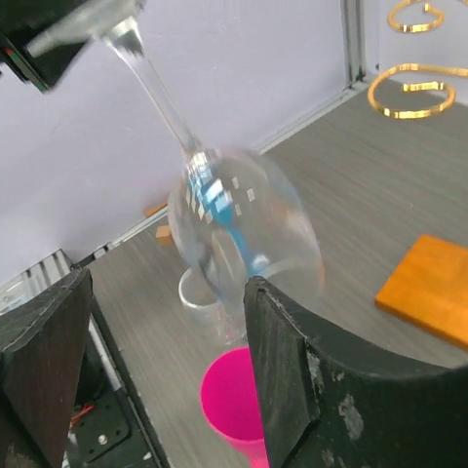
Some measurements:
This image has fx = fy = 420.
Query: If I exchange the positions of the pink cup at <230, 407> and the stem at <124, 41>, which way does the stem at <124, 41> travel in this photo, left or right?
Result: Right.
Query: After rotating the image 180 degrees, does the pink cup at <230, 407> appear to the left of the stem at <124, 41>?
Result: Yes.
